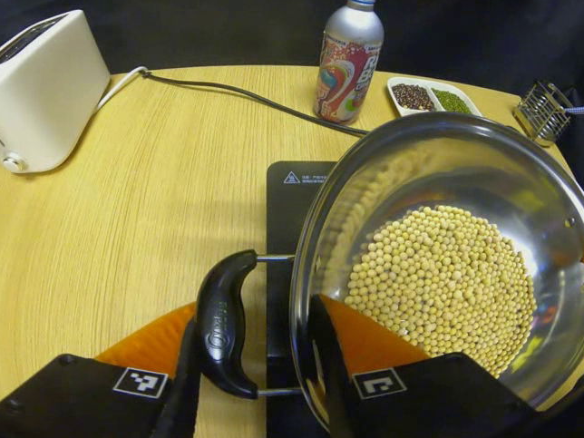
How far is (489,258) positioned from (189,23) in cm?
56.9

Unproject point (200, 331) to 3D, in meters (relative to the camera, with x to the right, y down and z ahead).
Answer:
(-0.036, 0.054, 0.108)

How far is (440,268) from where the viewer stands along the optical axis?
0.196m

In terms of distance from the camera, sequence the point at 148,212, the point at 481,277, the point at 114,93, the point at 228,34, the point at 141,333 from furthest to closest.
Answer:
1. the point at 228,34
2. the point at 114,93
3. the point at 148,212
4. the point at 481,277
5. the point at 141,333

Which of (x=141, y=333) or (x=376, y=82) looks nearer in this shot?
(x=141, y=333)

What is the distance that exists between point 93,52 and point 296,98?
312 mm

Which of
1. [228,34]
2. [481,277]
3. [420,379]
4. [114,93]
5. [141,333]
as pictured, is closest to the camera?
[420,379]

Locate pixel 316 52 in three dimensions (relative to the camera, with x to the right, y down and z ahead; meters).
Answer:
(0.054, -0.352, 0.460)

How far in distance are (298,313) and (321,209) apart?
57mm

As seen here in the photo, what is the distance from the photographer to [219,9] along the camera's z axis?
0.354 metres

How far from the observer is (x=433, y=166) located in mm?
196

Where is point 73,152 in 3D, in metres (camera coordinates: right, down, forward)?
(-0.282, -0.087, 0.287)

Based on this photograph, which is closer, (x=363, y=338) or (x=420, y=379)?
(x=420, y=379)

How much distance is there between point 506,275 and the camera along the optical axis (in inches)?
7.68

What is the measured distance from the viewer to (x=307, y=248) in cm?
13.4

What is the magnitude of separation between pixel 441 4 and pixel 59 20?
65.1cm

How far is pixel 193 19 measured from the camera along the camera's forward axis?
36.4cm

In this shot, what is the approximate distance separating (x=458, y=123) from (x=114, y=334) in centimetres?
33.3

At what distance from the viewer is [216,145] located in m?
0.310

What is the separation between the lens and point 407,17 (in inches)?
15.31

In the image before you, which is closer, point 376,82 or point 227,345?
point 227,345

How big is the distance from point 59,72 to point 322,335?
0.385 meters

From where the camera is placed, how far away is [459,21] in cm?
38.2
